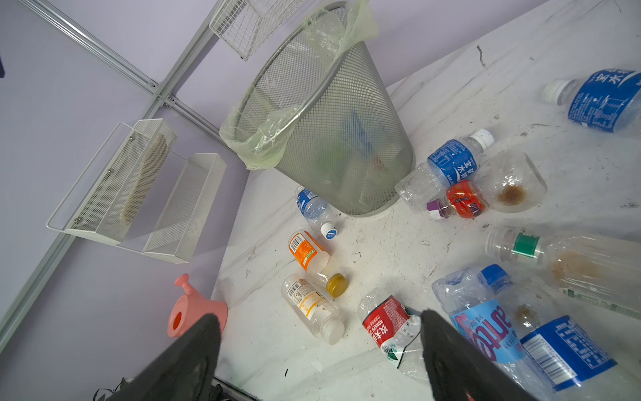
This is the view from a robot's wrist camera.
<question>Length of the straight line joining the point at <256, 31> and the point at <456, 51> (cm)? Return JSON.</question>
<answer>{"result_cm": 46}</answer>
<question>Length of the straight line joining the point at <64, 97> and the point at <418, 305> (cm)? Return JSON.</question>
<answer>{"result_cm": 97}</answer>
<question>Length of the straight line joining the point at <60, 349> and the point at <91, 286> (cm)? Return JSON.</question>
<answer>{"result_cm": 13}</answer>
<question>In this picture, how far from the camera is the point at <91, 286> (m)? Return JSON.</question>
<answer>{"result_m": 0.58}</answer>
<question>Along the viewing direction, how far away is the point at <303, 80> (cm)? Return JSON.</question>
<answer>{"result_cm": 47}</answer>
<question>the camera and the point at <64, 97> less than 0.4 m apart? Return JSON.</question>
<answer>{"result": false}</answer>
